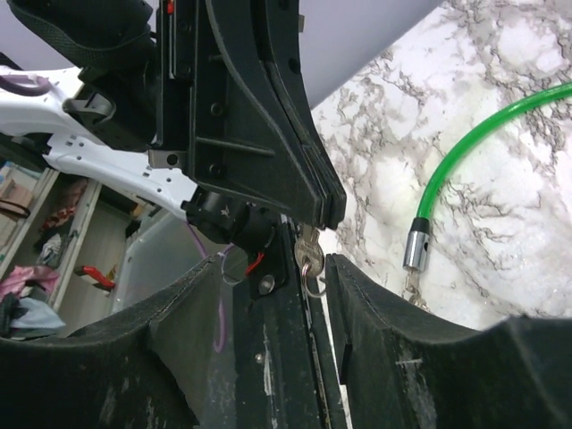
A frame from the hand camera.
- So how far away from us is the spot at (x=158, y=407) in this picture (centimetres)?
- 7.5 centimetres
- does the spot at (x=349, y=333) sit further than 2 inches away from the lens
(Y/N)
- Y
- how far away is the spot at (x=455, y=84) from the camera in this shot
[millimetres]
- 457 millimetres
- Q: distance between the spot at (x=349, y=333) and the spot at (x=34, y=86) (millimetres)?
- 370 millimetres
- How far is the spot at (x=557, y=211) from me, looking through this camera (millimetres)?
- 307 millimetres
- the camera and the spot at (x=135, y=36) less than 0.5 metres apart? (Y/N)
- Y
